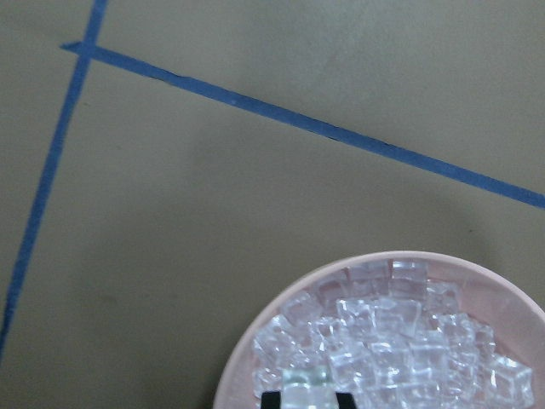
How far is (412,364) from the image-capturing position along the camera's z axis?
242mm

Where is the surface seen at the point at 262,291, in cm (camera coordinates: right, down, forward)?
(-0.8, 6.8, 30.0)

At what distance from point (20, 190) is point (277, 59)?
215 mm

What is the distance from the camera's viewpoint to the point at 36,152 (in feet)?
0.961

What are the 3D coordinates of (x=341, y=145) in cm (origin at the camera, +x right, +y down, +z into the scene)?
(5.1, -4.4, 29.6)

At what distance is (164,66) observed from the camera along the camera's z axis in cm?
29.1

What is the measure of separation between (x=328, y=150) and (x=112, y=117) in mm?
162

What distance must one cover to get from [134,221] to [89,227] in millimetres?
34

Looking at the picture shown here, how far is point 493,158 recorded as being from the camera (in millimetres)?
299

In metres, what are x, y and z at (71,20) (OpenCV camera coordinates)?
(-0.149, -0.135, 0.288)

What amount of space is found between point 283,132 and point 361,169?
0.215ft

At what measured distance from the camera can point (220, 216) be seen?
0.297m

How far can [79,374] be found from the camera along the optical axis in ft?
0.990

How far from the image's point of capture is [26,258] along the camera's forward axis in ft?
0.973

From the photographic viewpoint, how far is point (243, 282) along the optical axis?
0.300 meters

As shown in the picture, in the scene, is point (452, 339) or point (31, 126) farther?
point (31, 126)

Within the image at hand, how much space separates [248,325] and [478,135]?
0.227 metres

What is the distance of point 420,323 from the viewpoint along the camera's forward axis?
24.3cm

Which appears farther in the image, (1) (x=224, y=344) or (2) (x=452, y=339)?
(1) (x=224, y=344)

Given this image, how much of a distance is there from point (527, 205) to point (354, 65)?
0.170 metres
